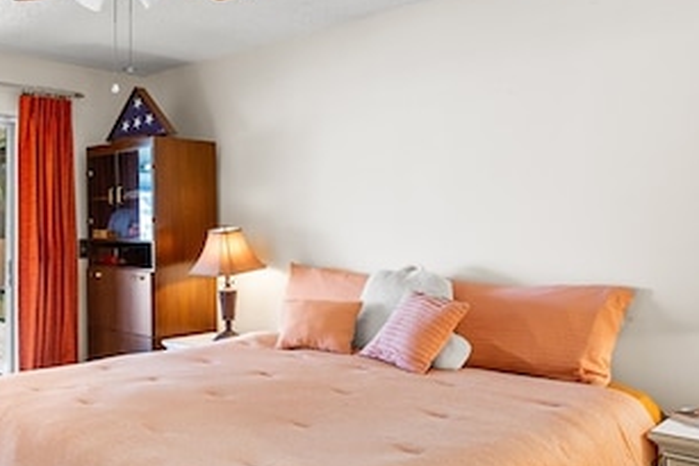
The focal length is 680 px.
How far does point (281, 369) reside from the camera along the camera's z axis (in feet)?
9.72

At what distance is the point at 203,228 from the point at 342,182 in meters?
1.16

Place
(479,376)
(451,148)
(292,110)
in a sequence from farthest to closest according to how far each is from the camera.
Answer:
(292,110)
(451,148)
(479,376)

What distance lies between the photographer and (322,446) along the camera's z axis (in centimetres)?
191

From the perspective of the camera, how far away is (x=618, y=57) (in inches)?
128

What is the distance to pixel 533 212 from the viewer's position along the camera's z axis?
3.48 meters

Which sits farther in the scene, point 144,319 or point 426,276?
point 144,319

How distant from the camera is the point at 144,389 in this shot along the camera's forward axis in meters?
2.41

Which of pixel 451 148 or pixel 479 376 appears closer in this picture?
pixel 479 376

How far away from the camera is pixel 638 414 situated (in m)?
2.73

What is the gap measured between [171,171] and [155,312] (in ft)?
3.14

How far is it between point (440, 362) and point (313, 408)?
36.7 inches

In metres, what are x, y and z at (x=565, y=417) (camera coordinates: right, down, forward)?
(0.70, 0.61, 2.42)

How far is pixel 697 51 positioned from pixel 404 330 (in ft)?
5.44

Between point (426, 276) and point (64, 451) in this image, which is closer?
point (64, 451)

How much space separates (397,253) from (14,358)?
2.78m

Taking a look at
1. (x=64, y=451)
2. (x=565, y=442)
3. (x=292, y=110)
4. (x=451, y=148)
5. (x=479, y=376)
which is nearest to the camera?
(x=64, y=451)

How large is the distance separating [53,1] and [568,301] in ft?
9.62

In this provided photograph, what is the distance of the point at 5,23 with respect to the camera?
12.3 ft

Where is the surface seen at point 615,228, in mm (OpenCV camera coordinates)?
(1144, -20, 3255)

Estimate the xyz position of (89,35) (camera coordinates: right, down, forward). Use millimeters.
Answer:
(-1626, -1240, 4069)

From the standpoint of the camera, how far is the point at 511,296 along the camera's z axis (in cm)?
328

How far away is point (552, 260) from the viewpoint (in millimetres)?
3422
